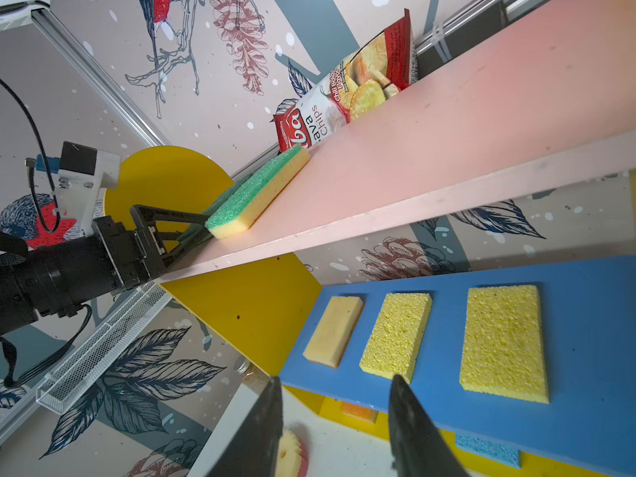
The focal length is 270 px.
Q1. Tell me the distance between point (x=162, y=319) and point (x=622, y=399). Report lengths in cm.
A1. Around 87.4 cm, point to point.

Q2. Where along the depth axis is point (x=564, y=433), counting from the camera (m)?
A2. 0.215 m from the camera.

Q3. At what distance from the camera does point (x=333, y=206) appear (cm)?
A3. Point (x=333, y=206) sits about 16.1 cm away.

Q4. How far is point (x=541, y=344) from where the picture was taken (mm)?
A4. 259 mm, roughly.

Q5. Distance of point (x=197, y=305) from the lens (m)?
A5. 0.426 m or so.

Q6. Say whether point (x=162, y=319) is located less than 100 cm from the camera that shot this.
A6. yes

